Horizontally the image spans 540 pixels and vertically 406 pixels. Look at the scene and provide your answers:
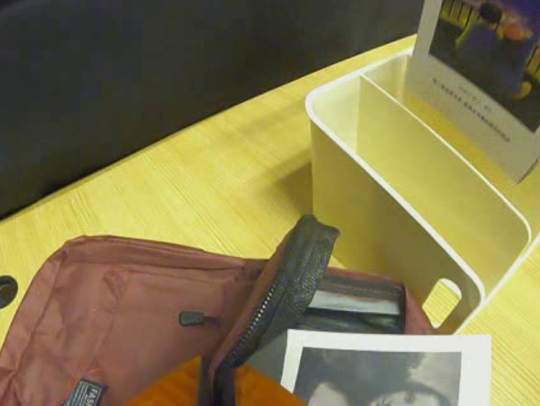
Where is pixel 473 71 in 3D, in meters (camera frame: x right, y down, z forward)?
(0.184, -0.128, 0.314)

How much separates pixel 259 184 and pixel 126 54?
262mm

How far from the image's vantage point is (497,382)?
34.4 cm

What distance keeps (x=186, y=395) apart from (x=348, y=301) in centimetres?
25.8

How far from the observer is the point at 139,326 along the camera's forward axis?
1.103 feet

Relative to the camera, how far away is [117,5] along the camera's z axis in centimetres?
37.1

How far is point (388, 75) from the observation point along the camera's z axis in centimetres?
41.3

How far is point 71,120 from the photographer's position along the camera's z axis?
1.502ft

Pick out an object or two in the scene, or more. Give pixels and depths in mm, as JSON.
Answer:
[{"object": "bookshelf", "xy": [409, 181], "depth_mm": 421}, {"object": "book", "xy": [517, 37], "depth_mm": 254}]

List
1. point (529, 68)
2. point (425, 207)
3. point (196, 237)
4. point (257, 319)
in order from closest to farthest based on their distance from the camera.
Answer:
point (257, 319), point (529, 68), point (425, 207), point (196, 237)

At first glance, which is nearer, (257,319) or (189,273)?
(257,319)

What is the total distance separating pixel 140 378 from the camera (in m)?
0.309

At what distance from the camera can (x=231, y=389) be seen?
0.388 feet

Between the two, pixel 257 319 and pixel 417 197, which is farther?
pixel 417 197

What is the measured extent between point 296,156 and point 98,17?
1.139 feet

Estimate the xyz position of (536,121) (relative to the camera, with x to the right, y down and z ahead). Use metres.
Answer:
(0.224, -0.074, 0.282)

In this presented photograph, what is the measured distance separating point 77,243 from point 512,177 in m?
0.417

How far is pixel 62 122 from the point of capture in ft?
1.481
